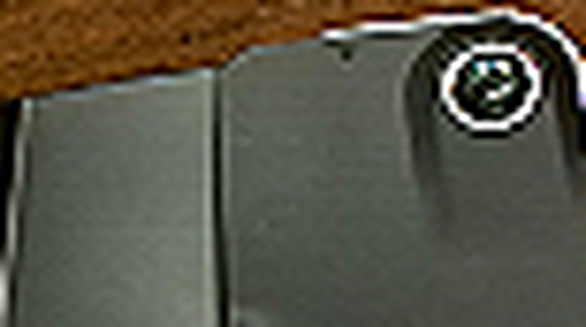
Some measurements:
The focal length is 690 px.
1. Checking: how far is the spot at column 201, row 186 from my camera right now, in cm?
about 48.3cm
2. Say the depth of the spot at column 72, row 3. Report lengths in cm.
about 79.4cm
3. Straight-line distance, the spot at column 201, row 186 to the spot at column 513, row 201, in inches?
about 8.0in
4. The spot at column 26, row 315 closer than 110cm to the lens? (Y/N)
Y
